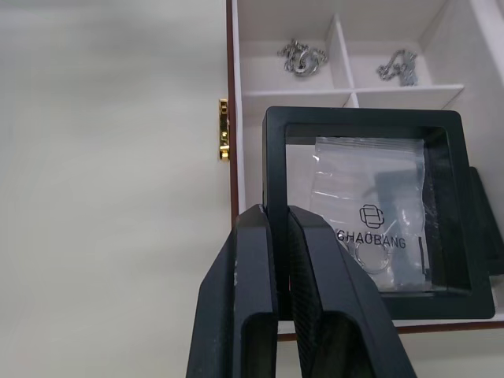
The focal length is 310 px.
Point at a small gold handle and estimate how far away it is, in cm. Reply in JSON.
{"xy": [223, 102], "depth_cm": 18.4}
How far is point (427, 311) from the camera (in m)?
0.09
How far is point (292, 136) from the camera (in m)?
0.11
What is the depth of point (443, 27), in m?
0.23
